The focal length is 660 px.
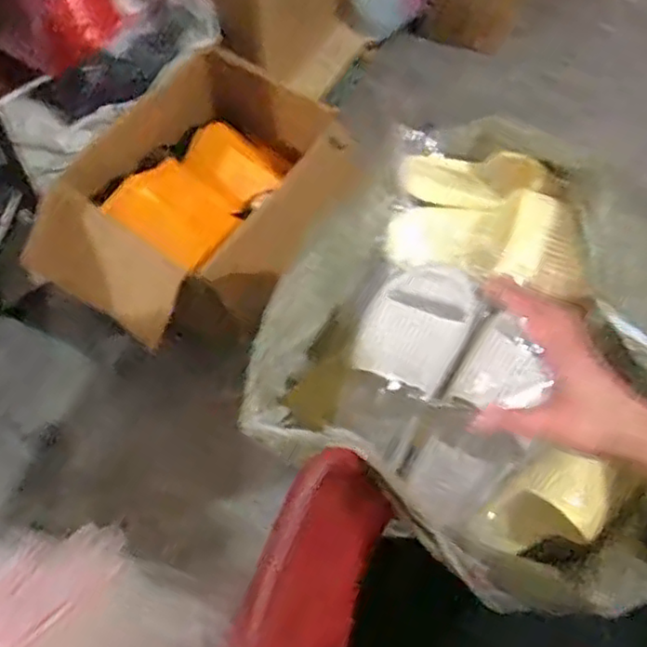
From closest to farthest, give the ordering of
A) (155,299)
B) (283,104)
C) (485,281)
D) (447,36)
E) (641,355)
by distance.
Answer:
1. (641,355)
2. (485,281)
3. (155,299)
4. (283,104)
5. (447,36)

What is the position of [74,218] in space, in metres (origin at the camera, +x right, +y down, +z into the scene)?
(-0.518, -0.218, 1.371)

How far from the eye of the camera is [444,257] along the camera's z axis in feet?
2.462

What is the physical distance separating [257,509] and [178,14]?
1.222 metres

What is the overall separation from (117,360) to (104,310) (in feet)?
0.396

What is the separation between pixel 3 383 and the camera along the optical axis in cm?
149.2

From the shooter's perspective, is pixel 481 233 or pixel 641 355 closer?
pixel 641 355

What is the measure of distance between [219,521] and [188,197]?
766mm

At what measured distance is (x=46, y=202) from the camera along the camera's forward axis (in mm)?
1364

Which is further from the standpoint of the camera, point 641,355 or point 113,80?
point 113,80

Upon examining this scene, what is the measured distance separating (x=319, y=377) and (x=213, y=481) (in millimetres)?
807

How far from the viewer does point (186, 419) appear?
1520 millimetres

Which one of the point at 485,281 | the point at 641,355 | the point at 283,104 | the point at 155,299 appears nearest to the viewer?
the point at 641,355

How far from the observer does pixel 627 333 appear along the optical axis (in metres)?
0.662

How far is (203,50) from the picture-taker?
1557mm

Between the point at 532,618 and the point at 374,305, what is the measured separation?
37.8cm

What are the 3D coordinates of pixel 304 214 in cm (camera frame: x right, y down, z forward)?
(-4.9, -27.6, 168.0)

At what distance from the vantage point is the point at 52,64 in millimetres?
1544

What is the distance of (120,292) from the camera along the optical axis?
144.0 cm

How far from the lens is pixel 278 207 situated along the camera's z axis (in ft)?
5.285

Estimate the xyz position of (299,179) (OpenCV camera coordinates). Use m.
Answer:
(-0.057, -0.342, 1.586)

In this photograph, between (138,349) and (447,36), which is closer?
(138,349)

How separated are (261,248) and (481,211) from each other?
85.5cm
